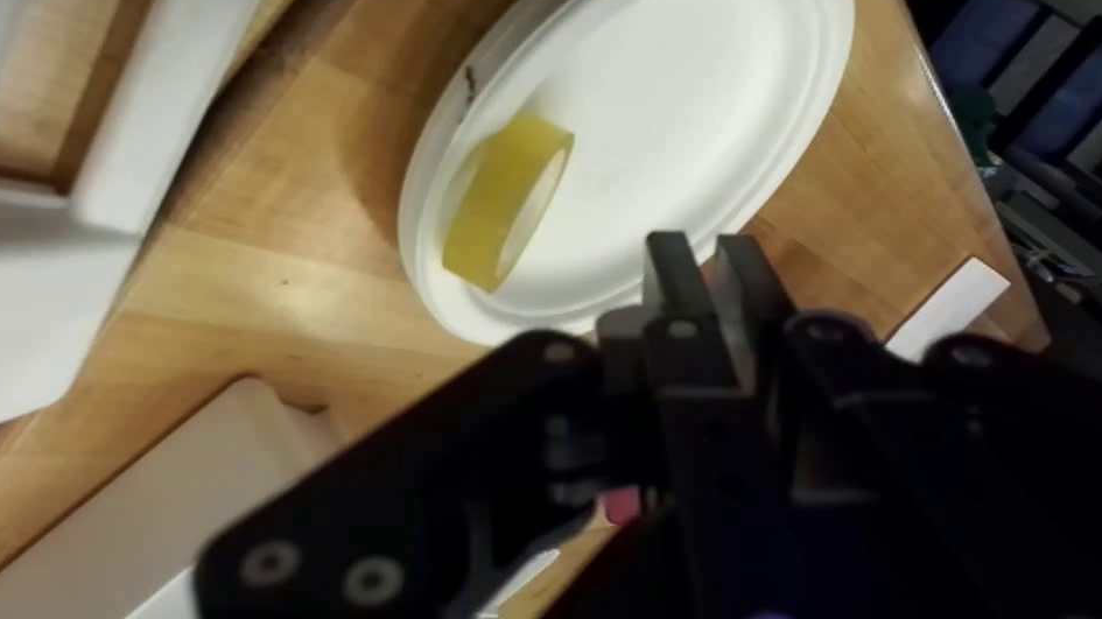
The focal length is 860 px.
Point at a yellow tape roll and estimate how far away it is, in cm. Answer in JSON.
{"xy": [525, 154], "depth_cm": 20.5}
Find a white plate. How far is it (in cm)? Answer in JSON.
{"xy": [671, 49], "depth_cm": 23.9}
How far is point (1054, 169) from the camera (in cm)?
280.3
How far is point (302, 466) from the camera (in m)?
0.230
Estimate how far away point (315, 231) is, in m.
0.224
